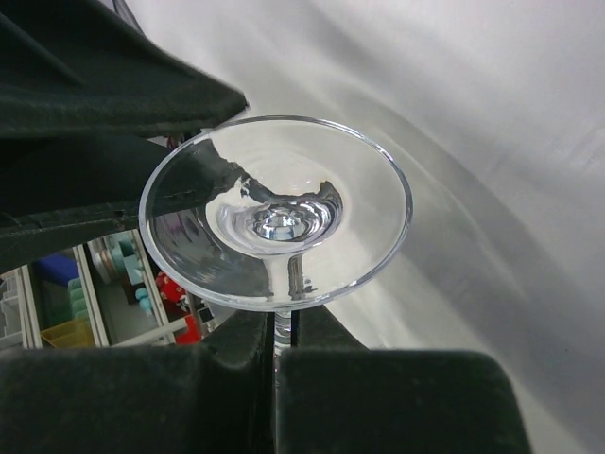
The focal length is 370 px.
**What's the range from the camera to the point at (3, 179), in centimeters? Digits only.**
11.7

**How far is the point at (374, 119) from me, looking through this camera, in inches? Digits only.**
5.5

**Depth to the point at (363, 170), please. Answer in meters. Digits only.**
0.117

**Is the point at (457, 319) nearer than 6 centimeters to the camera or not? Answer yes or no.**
no

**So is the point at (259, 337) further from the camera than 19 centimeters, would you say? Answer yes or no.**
no

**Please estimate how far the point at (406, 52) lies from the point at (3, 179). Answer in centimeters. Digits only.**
13.4

